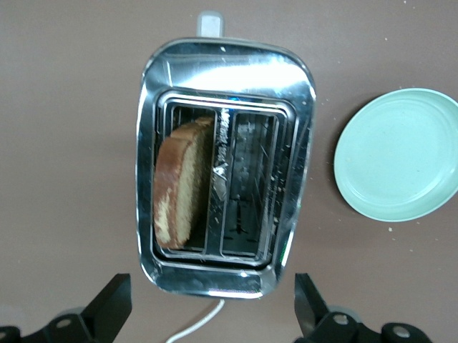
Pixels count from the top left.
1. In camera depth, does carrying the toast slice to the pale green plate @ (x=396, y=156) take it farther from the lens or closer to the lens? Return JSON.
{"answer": "farther"}
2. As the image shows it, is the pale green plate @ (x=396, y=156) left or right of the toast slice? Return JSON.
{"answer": "right"}
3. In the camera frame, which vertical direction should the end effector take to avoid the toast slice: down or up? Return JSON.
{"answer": "down"}
